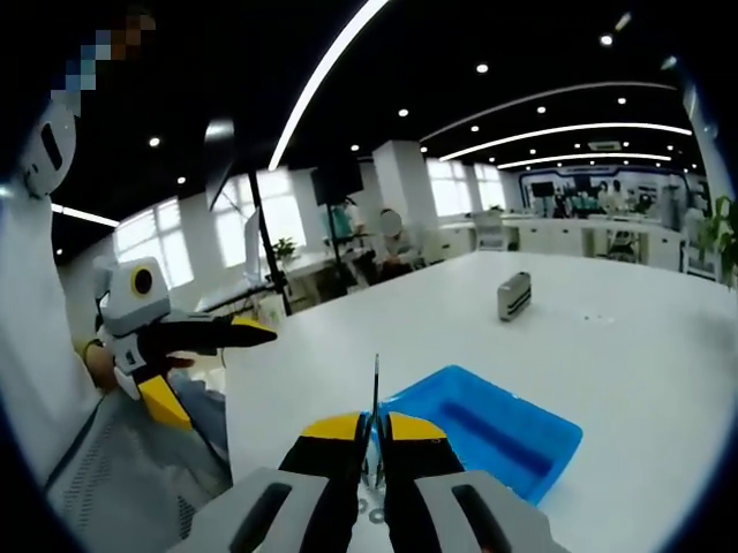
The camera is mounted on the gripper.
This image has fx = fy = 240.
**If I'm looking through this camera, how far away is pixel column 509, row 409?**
17.9 centimeters

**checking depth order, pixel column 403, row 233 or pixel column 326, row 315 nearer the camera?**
Pixel column 326, row 315

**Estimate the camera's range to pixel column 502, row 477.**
14.3 centimeters

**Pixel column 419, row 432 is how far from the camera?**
8.1 centimeters

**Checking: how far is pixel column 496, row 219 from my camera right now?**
251.5 centimeters

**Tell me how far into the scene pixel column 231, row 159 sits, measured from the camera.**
51.6 centimeters

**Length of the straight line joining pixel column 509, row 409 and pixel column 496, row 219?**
287.5 centimeters

